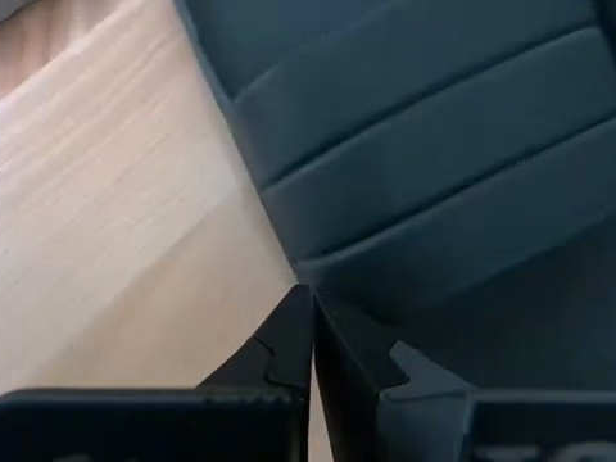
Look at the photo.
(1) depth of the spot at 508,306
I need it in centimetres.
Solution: Around 12 cm.
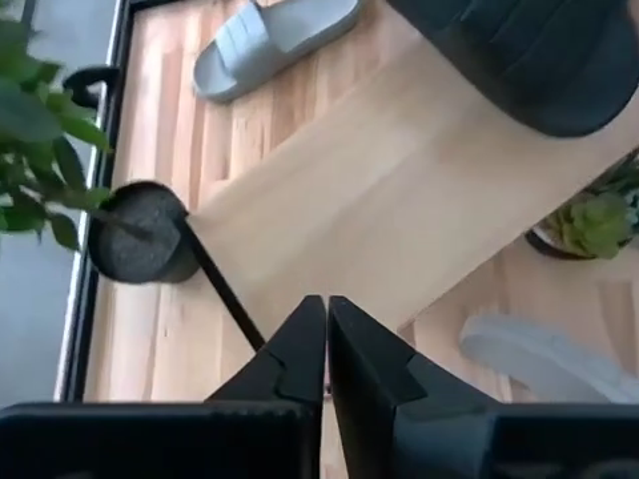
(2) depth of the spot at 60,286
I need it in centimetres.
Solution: Around 170 cm.
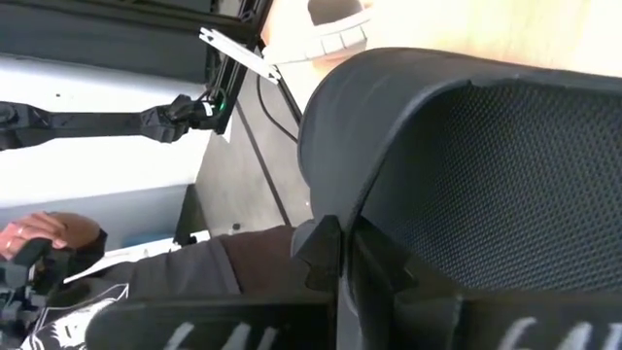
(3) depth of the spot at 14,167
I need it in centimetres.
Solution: Around 258 cm.
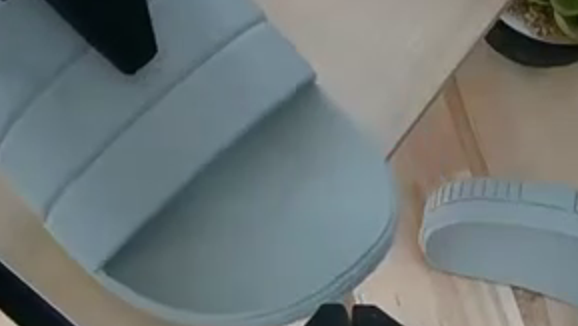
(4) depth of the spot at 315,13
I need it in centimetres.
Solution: Around 26 cm.
